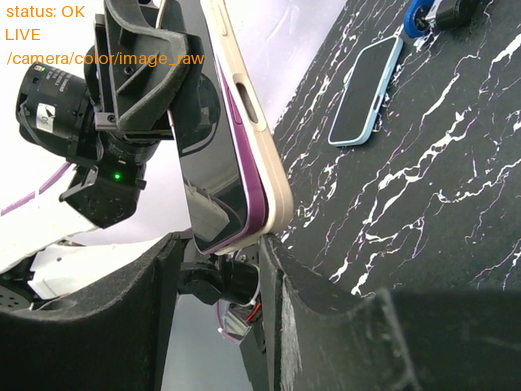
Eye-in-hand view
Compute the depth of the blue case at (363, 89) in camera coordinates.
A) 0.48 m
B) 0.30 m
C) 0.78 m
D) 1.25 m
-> A)
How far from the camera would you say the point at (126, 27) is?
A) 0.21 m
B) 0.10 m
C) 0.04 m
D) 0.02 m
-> A)
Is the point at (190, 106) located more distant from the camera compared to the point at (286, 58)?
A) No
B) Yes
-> A)
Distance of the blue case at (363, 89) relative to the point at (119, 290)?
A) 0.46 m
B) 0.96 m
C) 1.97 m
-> A)
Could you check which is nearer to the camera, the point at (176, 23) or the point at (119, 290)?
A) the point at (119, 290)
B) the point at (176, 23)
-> A)
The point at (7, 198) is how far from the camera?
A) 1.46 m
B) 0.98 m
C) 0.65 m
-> C)
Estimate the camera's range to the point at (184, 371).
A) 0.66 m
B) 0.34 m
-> A)
